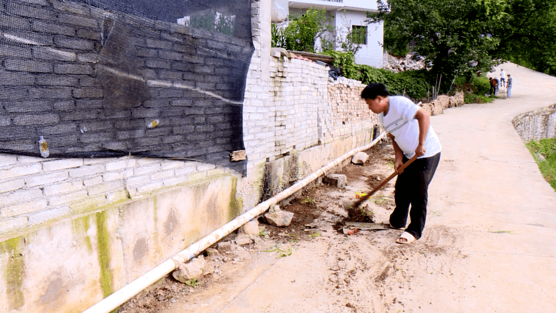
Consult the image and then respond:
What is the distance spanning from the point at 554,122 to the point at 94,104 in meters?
22.1

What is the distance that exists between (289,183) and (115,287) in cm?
318

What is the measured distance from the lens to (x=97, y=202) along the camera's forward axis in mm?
2676

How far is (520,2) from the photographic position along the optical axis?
20.8 meters

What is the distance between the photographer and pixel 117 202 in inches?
111

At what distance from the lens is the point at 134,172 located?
297cm

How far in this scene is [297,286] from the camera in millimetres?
3182

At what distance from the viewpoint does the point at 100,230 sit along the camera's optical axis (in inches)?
103

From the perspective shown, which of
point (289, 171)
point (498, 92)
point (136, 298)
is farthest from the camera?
point (498, 92)

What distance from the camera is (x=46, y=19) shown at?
7.45ft

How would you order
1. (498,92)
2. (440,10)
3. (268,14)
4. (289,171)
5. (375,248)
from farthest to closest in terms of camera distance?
(498,92) → (440,10) → (289,171) → (268,14) → (375,248)

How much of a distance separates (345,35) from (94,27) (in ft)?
78.2

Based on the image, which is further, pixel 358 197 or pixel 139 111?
pixel 358 197

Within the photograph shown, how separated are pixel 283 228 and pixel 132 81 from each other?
241 centimetres

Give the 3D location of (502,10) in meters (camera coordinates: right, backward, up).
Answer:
(11.18, -19.31, 7.30)

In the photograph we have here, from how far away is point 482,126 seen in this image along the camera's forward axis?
43.0 feet

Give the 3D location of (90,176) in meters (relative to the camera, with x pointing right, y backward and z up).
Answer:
(-1.27, -2.63, -0.14)

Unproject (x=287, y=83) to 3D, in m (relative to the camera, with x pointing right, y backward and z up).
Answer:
(0.13, -5.50, 1.04)

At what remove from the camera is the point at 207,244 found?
141 inches

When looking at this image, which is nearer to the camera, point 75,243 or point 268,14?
point 75,243

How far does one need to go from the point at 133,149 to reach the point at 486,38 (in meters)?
21.4

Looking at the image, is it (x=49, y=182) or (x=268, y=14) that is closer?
(x=49, y=182)

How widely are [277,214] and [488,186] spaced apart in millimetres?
3737
